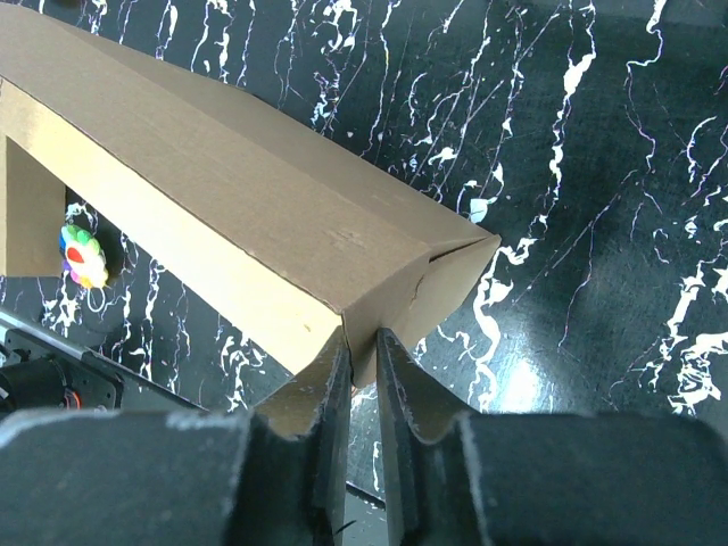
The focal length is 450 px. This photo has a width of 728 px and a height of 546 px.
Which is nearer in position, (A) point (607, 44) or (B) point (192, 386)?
(A) point (607, 44)

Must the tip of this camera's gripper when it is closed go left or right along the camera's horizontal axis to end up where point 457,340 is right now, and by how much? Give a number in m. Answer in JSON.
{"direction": "right", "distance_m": 0.070}

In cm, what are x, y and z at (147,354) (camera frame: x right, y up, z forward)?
(-23.5, -8.1, 47.0)

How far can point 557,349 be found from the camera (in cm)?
31.4

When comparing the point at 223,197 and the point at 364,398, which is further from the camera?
the point at 364,398

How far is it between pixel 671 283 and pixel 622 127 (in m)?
0.106

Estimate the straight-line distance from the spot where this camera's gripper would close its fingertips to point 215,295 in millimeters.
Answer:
66

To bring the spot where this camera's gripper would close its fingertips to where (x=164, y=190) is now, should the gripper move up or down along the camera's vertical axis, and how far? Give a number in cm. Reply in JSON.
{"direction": "up", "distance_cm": 5.3}

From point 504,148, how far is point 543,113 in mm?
34

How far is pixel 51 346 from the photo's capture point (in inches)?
20.71

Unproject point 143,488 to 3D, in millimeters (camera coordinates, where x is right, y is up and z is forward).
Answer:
(-15, -15, 30)

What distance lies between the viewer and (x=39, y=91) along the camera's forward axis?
0.208m

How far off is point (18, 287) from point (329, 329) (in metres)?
0.589

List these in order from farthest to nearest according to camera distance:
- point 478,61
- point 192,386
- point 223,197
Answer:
1. point 192,386
2. point 478,61
3. point 223,197

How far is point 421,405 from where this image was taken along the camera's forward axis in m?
0.083

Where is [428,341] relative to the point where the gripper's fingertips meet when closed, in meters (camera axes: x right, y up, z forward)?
(0.049, -0.031, 0.201)

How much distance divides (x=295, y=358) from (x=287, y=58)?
0.314 metres

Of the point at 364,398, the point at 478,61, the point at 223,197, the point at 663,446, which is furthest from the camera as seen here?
the point at 364,398

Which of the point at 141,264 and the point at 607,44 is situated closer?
the point at 607,44

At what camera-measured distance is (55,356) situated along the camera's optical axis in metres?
0.514

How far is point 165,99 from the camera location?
0.215m

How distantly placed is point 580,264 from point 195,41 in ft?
1.288

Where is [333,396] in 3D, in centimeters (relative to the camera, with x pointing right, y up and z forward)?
(-0.7, -2.5, 9.5)

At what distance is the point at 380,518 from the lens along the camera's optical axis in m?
0.375

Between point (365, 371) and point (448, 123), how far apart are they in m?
0.235

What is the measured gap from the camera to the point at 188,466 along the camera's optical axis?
0.109 ft

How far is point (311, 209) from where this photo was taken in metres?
0.173
